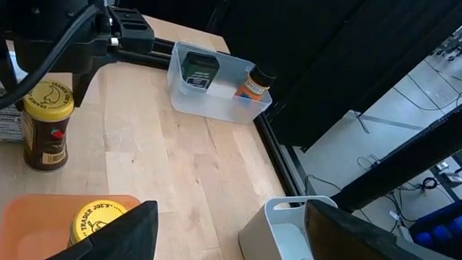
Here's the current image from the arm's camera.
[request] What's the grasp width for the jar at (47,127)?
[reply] 1.7 in
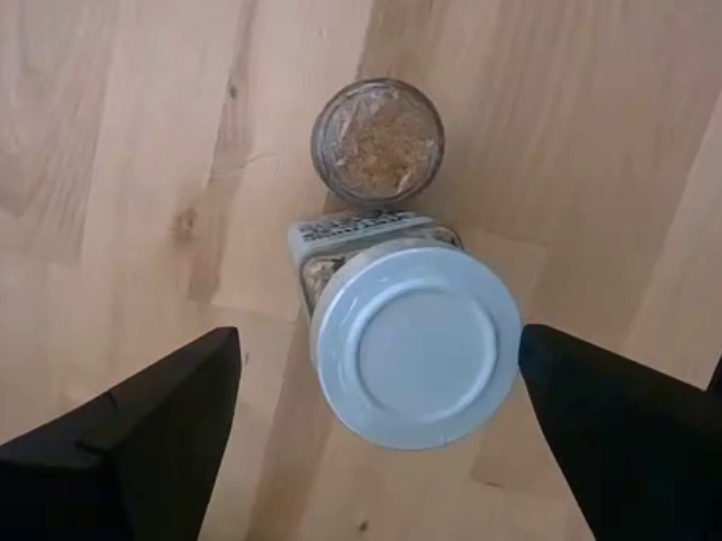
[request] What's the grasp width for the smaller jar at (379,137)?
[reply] 1.5 in
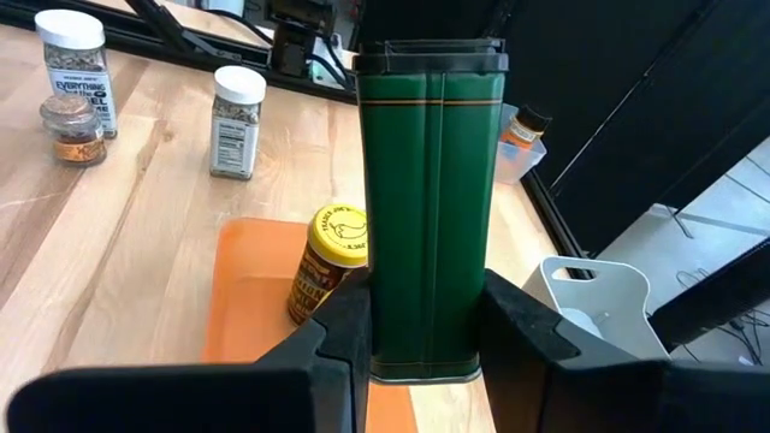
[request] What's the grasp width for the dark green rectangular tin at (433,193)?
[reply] 1.1 in
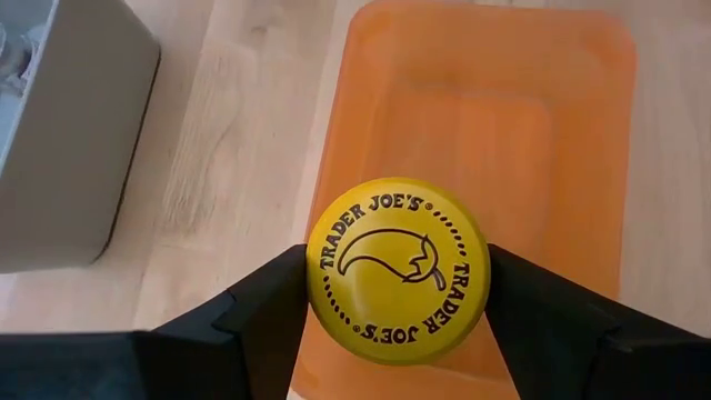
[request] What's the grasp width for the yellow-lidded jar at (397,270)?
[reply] 1.8 in
